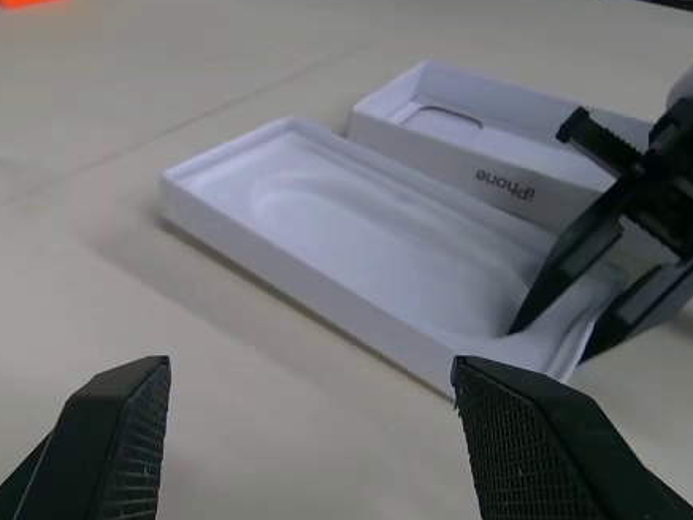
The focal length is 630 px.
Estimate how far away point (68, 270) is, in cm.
24.7
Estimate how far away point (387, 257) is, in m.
0.262
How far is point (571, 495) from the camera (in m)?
0.066
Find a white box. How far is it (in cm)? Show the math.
Location: (411, 265)
Opposite edges: (203, 153), (578, 357)
Size in the image = √((578 − 203)² + (357 − 153)²) = 427 px
Physical size ≈ 17.7 cm
Distance from the camera = focal length × physical size ÷ size in the image = 630 × 17.7 ÷ 427 = 26.1 cm
